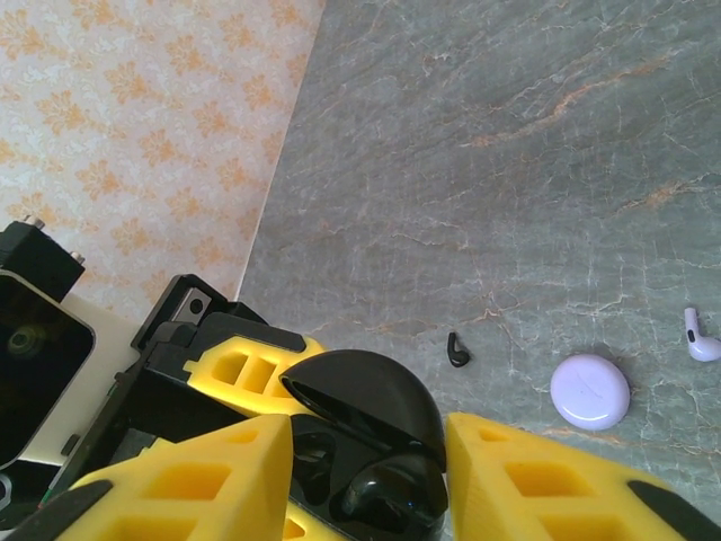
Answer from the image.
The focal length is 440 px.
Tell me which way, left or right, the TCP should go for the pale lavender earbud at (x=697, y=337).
right
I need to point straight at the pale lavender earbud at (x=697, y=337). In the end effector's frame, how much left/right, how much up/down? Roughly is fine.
20 centimetres right; 8 centimetres down
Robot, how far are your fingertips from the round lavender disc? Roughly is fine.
25 centimetres
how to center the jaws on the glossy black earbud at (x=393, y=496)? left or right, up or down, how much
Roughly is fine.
1 centimetre to the right / 1 centimetre down
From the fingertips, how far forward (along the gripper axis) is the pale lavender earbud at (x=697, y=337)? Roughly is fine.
15 centimetres
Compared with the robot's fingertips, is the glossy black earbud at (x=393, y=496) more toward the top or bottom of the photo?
bottom
